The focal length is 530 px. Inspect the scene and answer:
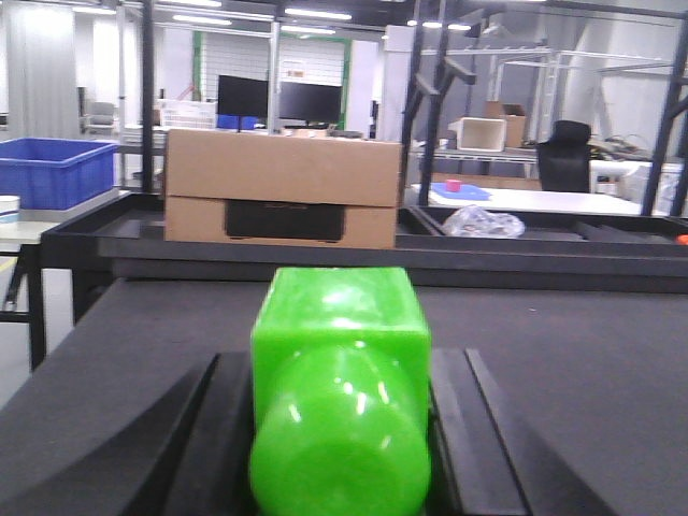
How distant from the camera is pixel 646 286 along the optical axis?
1.12m

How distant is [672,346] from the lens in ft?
2.86

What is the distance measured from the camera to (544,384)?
727mm

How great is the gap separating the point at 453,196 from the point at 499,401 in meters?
2.28

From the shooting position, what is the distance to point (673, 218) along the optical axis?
2028 millimetres

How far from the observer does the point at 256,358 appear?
0.09 meters

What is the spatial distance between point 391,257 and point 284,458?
959mm

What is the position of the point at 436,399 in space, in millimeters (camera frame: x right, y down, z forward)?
(18, 29, 93)

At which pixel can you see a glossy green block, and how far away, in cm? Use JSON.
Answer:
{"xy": [339, 431], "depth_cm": 8.0}

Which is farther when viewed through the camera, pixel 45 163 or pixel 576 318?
pixel 45 163

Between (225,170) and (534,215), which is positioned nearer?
(225,170)

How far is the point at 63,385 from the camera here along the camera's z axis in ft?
2.14

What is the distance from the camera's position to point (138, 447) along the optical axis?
0.262ft

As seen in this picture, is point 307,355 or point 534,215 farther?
point 534,215

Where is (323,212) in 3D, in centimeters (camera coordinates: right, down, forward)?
(-1.6, -4.3, 102.1)

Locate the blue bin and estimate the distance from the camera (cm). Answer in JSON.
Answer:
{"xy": [54, 173], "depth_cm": 143.5}

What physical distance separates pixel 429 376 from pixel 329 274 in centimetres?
3.0

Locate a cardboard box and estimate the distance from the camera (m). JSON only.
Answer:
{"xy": [282, 198], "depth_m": 1.003}

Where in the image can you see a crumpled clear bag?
[484, 223]

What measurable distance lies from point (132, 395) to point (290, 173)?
19.66 inches

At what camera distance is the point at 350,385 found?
0.275 feet
